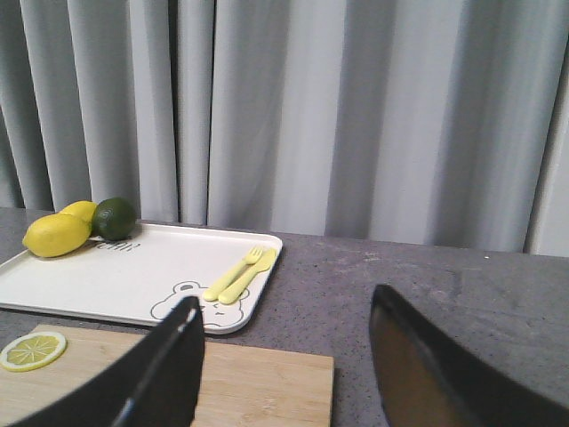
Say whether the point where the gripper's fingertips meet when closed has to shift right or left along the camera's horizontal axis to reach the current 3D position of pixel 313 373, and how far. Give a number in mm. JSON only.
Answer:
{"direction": "right", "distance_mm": 27}

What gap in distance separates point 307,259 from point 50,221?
0.390m

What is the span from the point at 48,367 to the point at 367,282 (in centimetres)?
40.3

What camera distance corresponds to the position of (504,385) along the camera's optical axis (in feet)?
0.226

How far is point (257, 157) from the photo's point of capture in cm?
80.6

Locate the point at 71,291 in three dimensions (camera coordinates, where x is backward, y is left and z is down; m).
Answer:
(-0.580, 0.276, 0.115)

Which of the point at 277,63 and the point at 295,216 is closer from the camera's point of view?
the point at 277,63

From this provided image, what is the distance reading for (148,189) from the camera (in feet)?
2.688

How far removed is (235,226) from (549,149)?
53.7 cm

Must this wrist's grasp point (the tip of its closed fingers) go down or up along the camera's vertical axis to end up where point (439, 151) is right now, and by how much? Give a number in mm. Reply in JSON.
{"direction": "up", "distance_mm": 114}

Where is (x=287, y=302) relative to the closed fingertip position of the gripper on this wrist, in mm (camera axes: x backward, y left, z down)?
(-453, -5, 97)

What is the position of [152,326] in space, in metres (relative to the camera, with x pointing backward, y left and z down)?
(-0.512, 0.150, 0.143)

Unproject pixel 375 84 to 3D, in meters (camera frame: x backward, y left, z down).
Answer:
(-0.723, -0.155, -0.195)

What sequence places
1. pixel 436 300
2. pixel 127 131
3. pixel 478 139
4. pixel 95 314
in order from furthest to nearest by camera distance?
1. pixel 127 131
2. pixel 478 139
3. pixel 436 300
4. pixel 95 314

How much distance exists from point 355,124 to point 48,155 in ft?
1.914

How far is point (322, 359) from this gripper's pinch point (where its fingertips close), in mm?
348

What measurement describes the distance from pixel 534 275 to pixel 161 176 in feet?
2.052

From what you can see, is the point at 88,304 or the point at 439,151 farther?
the point at 439,151

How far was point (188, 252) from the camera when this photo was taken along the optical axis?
2.272 feet

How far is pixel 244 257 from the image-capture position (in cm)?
67.8

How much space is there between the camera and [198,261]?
664 mm

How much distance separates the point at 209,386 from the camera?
1.321 feet

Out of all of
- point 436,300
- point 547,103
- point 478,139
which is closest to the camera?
point 436,300

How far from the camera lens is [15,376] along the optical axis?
41.0 cm

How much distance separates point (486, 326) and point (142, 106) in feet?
2.036

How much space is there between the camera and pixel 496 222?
736 mm
